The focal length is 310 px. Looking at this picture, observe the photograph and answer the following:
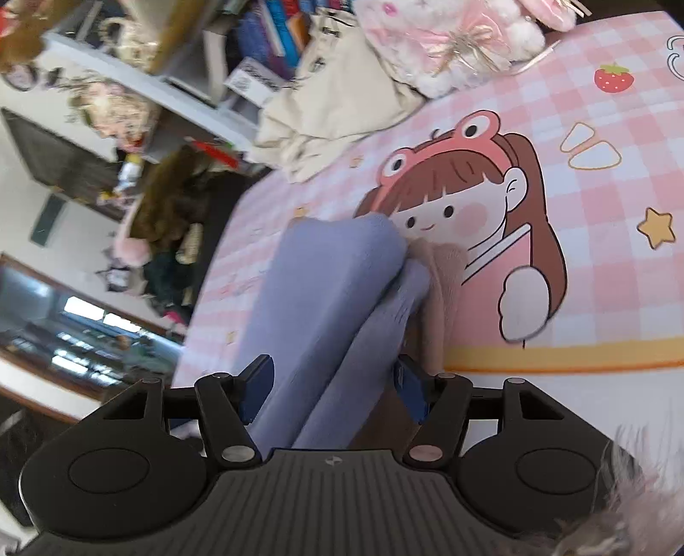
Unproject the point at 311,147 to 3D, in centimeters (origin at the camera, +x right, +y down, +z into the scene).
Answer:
(-2.8, -20.1, 43.5)

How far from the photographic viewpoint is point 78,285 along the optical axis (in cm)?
205.5

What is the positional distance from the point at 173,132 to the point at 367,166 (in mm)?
742

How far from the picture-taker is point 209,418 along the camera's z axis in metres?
0.07

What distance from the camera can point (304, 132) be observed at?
42.6 centimetres

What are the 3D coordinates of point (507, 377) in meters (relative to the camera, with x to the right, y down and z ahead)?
(0.096, 0.049, 0.150)

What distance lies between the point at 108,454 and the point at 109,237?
286.0cm

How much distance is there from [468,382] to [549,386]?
0.274ft

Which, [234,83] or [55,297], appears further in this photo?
[55,297]

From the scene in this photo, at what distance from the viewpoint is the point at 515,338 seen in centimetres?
15.4

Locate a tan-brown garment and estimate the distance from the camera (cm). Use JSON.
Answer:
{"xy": [445, 295], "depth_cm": 19.3}

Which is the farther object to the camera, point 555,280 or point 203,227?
point 203,227

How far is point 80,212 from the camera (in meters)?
2.03

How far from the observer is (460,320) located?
187mm

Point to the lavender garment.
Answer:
(329,295)

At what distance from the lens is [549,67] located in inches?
7.18

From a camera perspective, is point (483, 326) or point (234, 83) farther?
point (234, 83)

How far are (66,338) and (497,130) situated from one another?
11.498 feet

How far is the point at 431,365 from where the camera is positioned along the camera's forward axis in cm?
17.5
